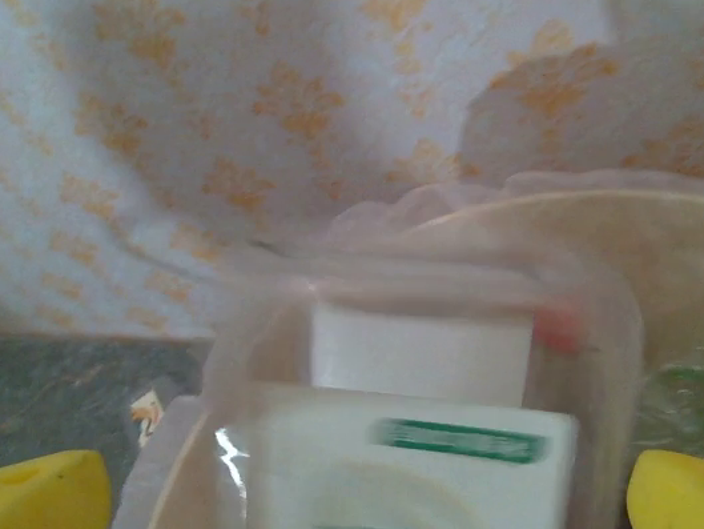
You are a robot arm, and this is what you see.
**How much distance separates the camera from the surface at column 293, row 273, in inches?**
7.9 inches.

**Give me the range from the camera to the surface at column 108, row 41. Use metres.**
0.307 metres.

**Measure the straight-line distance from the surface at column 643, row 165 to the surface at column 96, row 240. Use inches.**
17.5 inches.

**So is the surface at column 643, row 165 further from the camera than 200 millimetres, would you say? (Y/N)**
Y.

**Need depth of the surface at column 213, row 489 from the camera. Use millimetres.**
177 millimetres.

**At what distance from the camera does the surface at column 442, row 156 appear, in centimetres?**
32.0 centimetres.

